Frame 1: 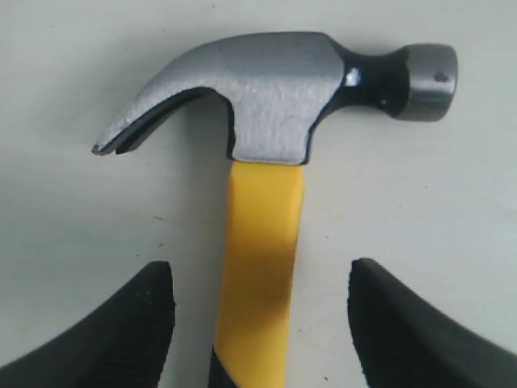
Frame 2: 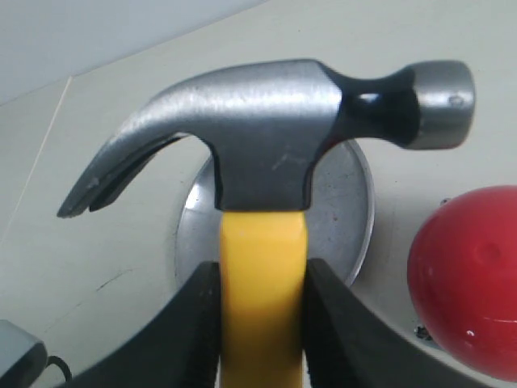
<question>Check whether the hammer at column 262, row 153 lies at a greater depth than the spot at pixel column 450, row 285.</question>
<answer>No</answer>
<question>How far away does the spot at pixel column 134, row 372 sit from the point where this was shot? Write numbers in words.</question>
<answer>Six centimetres</answer>
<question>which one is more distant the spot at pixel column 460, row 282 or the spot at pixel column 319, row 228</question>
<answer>The spot at pixel column 319, row 228</answer>
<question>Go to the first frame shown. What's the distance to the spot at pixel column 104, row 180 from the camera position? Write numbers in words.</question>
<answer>Fifteen centimetres</answer>
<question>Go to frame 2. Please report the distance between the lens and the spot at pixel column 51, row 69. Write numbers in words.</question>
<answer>Seventy-eight centimetres</answer>
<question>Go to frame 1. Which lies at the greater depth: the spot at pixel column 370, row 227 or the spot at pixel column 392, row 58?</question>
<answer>The spot at pixel column 370, row 227</answer>
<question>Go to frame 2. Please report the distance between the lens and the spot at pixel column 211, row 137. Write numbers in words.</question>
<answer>Nine centimetres</answer>
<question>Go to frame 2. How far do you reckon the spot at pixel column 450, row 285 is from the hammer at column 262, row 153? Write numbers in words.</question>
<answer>Fourteen centimetres</answer>
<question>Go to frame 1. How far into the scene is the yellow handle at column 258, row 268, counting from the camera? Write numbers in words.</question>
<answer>Twelve centimetres</answer>
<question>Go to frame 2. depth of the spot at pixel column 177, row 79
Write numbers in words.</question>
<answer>Fifty-four centimetres</answer>
